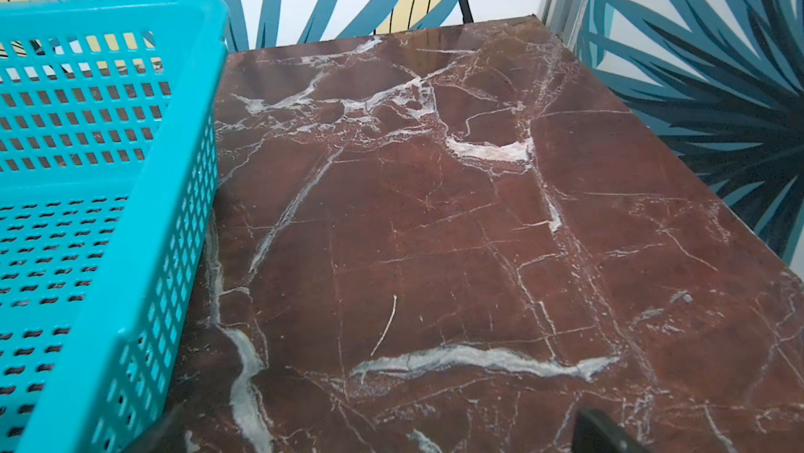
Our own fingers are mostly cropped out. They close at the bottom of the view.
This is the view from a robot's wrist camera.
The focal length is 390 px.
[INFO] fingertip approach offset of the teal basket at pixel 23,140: 19 cm
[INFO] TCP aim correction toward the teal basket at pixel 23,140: left: 24 cm, up: 1 cm
